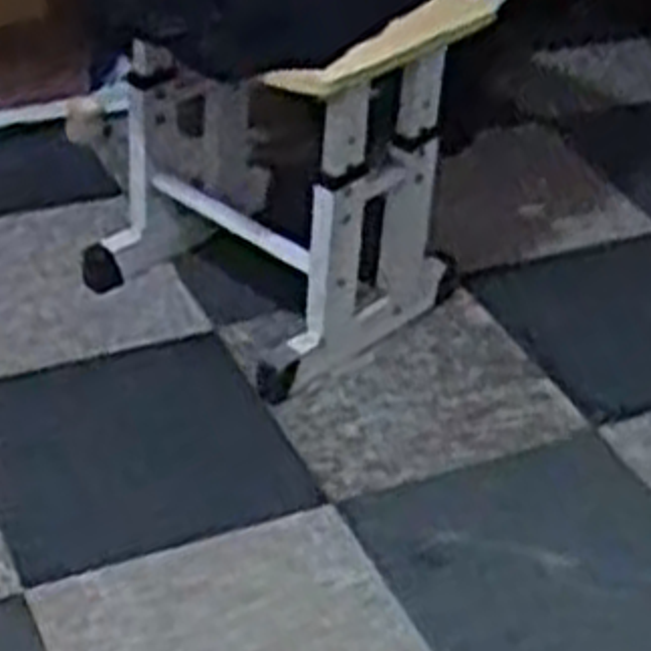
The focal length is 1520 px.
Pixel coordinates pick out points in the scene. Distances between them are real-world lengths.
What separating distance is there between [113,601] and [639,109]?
1252 mm

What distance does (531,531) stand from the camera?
58.13 inches

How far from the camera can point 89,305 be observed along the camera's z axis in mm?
1706

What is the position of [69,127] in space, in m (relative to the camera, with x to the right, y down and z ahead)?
(-0.342, -0.264, 2.021)

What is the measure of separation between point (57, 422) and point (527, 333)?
60.5cm

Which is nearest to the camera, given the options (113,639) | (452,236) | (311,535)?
(113,639)

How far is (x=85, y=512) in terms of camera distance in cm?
147.6

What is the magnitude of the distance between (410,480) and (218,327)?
0.300m

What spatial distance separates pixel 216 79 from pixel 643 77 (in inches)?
35.13

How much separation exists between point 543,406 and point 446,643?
35.7cm

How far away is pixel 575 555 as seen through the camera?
146.0 cm

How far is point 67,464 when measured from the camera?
1.513 metres

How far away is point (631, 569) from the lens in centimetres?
144.8

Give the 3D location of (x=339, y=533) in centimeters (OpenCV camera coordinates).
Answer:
(1.4, 19.9, 146.6)

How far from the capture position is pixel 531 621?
55.43 inches

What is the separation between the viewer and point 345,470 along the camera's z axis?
154.5 cm

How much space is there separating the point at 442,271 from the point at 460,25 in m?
0.375

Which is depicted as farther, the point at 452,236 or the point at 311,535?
the point at 452,236

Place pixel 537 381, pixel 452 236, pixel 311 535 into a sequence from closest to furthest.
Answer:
pixel 311 535
pixel 537 381
pixel 452 236

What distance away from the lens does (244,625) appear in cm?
136.3

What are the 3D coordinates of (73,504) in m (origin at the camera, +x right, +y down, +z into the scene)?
(-0.244, 0.173, 1.476)

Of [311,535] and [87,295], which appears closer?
[311,535]

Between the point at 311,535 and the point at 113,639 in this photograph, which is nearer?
the point at 113,639
